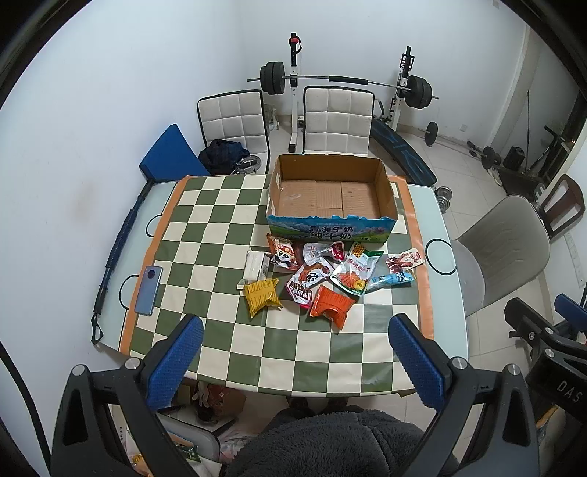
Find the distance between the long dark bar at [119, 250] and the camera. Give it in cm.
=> Roughly 66.0 centimeters from the viewpoint.
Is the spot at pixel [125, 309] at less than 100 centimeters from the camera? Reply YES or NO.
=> YES
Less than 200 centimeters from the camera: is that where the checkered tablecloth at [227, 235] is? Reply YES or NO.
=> YES
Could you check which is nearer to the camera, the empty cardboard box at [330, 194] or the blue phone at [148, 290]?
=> The blue phone is in front.
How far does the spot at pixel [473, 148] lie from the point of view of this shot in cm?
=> Close to 214.6 centimeters.
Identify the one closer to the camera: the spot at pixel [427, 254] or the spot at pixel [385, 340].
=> The spot at pixel [385, 340] is closer.
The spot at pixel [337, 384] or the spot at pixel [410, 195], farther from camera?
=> The spot at pixel [410, 195] is more distant.
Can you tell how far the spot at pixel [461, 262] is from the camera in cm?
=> It's roughly 93.9 centimeters from the lens.
